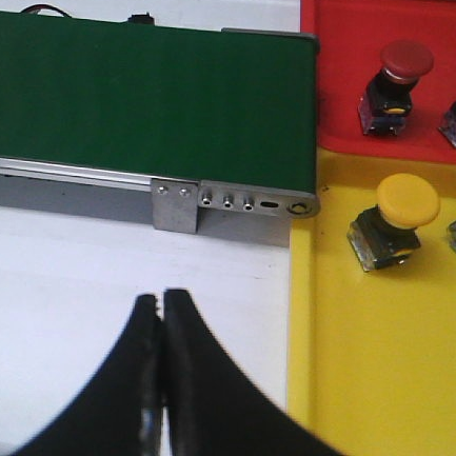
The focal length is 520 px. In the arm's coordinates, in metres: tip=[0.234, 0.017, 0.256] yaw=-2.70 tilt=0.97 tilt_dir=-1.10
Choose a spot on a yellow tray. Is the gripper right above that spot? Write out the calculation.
Yellow tray: pixel (394, 369)
Spot straight below the gripper: below the picture
Offset right in the picture ~ 0.135 m
Offset up in the picture ~ 0.060 m
Picture right, in the arm's axes = (cos(yaw), sin(yaw)) = (cos(-2.70), sin(-2.70)) = (-0.904, -0.427)
Picture up, in the arm's axes = (-sin(yaw), cos(yaw)) = (0.427, -0.904)
Move = offset right * picture right + offset up * picture up = 0.135 * (-0.904, -0.427) + 0.060 * (0.427, -0.904) = (-0.096, -0.112) m
Goal = tip + move = (0.234, 0.017) + (-0.096, -0.112) = (0.138, -0.095) m
Distance to move = sqrt((-0.096)**2 + (-0.112)**2) = 0.148 m
Lined up (within 0.02 m)? 0.148 >= 0.02, so no
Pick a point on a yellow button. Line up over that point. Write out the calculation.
Yellow button: pixel (408, 200)
Spot straight below the gripper: below the picture
Offset right in the picture ~ 0.141 m
Offset up in the picture ~ 0.139 m
Picture right, in the arm's axes = (cos(yaw), sin(yaw)) = (cos(-2.70), sin(-2.70)) = (-0.904, -0.427)
Picture up, in the arm's axes = (-sin(yaw), cos(yaw)) = (0.427, -0.904)
Move = offset right * picture right + offset up * picture up = 0.141 * (-0.904, -0.427) + 0.139 * (0.427, -0.904) = (-0.068, -0.186) m
Goal = tip + move = (0.234, 0.017) + (-0.068, -0.186) = (0.166, -0.169) m
Distance to move = sqrt((-0.068)**2 + (-0.186)**2) = 0.198 m
Already lined up (within 0.02 m)? 0.198 >= 0.02, so no
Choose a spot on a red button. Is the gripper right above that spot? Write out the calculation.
Red button: pixel (405, 58)
Spot straight below the gripper: below the picture
Offset right in the picture ~ 0.171 m
Offset up in the picture ~ 0.262 m
Picture right, in the arm's axes = (cos(yaw), sin(yaw)) = (cos(-2.70), sin(-2.70)) = (-0.904, -0.427)
Picture up, in the arm's axes = (-sin(yaw), cos(yaw)) = (0.427, -0.904)
Move = offset right * picture right + offset up * picture up = 0.171 * (-0.904, -0.427) + 0.262 * (0.427, -0.904) = (-0.043, -0.310) m
Goal = tip + move = (0.234, 0.017) + (-0.043, -0.310) = (0.191, -0.293) m
Distance to move = sqrt((-0.043)**2 + (-0.310)**2) = 0.313 m
Lined up (within 0.02 m)? 0.313 >= 0.02, so no
